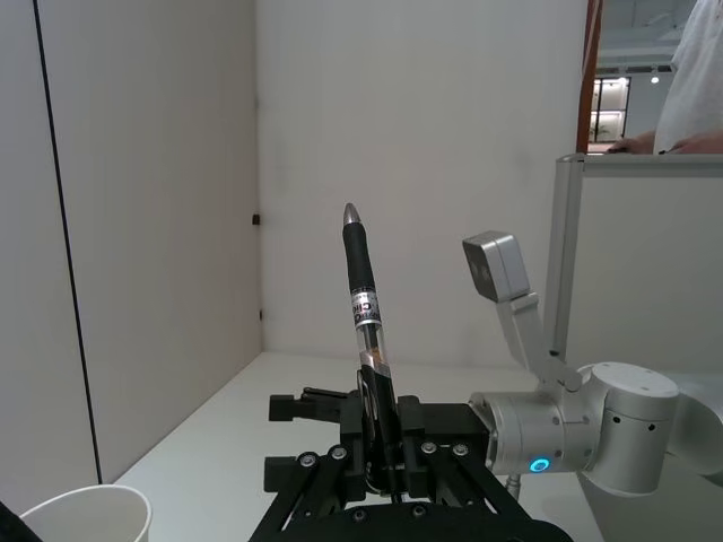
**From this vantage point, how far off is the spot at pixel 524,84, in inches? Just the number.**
29

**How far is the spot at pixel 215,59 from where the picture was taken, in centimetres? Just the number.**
66

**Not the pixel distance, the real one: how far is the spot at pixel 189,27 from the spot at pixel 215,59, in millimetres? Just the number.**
70

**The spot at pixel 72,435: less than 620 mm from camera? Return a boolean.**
True

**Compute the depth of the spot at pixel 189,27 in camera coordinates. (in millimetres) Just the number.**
587

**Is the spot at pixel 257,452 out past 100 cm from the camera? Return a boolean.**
False

